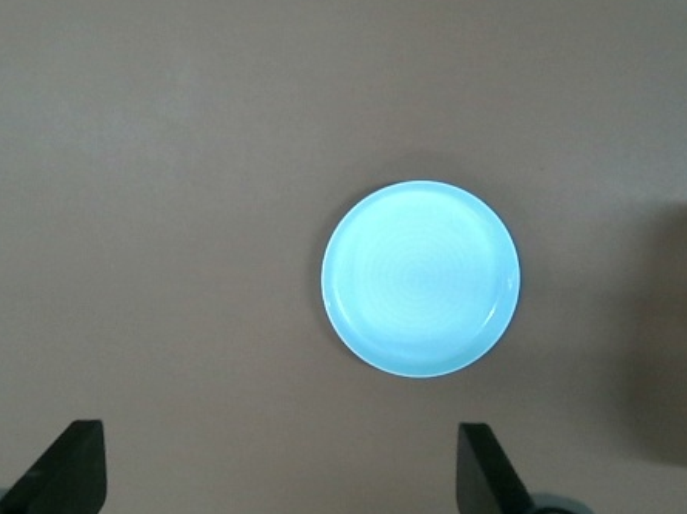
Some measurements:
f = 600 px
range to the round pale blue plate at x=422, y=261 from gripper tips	43 cm
